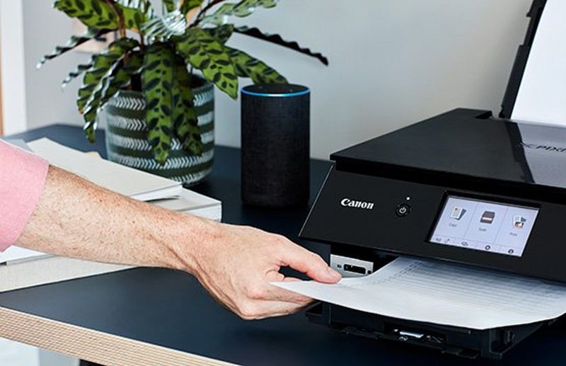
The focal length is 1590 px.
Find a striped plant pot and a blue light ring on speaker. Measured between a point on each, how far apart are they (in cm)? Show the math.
Striped plant pot: at (139, 146), depth ≈ 204.3 cm
Blue light ring on speaker: at (275, 93), depth ≈ 195.2 cm
Difference in the image plane ≈ 18.7 cm
Depth difference = 204.3 - 195.2 = 9.1 cm
Total distance = √(difference in the image plane² + depth difference²) = √(18.7² + 9.1²) = 20.8 cm
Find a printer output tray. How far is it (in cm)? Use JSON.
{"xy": [423, 333], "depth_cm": 151.8}
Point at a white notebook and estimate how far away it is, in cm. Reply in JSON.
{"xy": [107, 172], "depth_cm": 193.5}
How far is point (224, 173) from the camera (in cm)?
215.5
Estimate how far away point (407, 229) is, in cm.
156.2
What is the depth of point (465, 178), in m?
1.57
